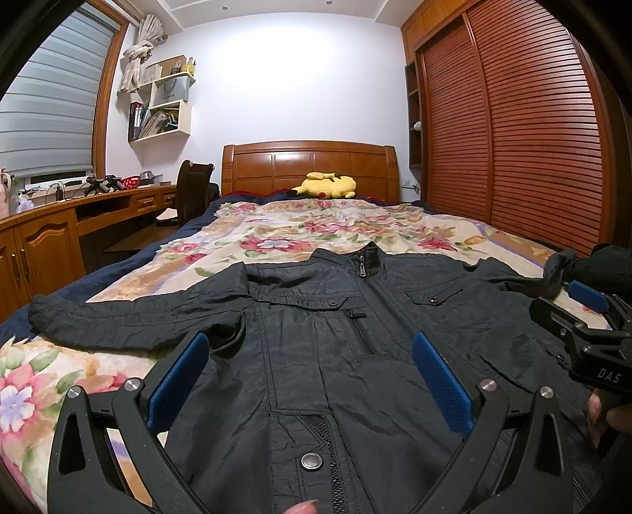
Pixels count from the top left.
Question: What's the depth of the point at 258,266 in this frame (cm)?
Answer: 45.3

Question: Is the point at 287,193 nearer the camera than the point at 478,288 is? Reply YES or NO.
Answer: NO

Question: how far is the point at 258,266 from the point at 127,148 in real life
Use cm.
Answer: 202.1

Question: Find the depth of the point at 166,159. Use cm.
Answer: 174.3

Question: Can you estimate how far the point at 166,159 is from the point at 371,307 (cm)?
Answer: 219.5

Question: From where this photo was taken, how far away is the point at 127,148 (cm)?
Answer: 145.0

